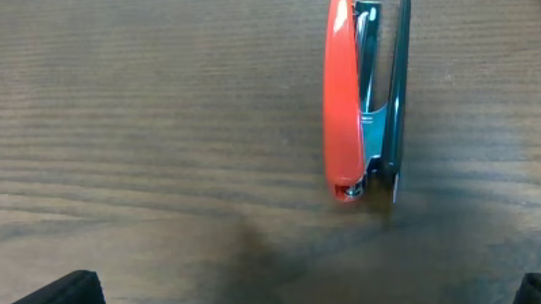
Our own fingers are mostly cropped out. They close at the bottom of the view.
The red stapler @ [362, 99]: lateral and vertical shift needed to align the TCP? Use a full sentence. Before approaching the red stapler @ [362, 99], the arm must first move 26 millimeters to the right and 4 millimeters up.
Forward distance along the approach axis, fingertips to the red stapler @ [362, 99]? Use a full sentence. In the pointing direction, the distance still to close between the jaws and the red stapler @ [362, 99] is 108 millimeters.
